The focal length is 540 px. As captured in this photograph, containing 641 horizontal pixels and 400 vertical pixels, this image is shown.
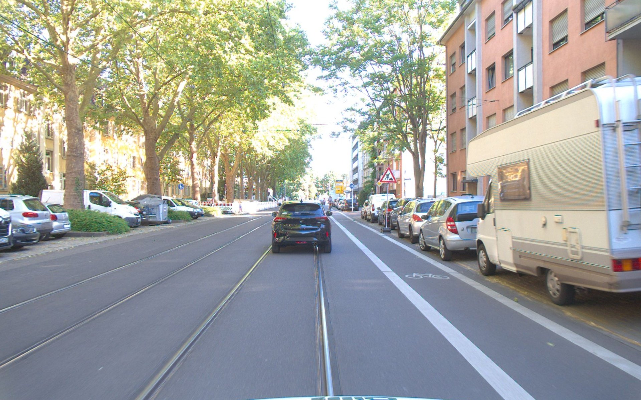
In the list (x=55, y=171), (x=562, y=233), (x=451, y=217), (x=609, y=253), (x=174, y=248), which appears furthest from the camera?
(x=55, y=171)

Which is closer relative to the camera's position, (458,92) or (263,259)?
(263,259)

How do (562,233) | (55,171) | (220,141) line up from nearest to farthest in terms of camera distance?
1. (562,233)
2. (55,171)
3. (220,141)

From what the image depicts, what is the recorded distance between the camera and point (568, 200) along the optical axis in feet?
24.6

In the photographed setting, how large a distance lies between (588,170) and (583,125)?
0.56m

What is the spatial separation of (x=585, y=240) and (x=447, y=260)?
675cm

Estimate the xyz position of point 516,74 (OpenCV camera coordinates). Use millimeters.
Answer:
(9819, -6035, 27796)

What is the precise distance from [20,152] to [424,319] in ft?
141

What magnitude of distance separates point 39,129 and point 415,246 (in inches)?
1512

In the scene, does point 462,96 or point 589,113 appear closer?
point 589,113

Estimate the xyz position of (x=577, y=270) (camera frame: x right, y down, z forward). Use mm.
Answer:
(3461, 972, 7400)

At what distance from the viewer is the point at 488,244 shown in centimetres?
1106

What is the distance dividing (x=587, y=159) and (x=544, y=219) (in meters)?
1.52

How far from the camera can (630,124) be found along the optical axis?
21.3 ft

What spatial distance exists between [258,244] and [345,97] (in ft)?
102

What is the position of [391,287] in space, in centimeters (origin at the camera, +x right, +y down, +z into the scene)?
(115, 151, 942)

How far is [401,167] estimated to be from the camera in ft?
210

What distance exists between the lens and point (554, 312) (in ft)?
25.0

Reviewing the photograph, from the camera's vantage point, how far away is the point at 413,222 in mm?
19244

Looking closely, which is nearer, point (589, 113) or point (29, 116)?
point (589, 113)

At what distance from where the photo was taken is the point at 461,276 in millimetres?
10901

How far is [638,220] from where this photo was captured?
21.4ft

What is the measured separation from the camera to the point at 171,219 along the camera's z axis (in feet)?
115
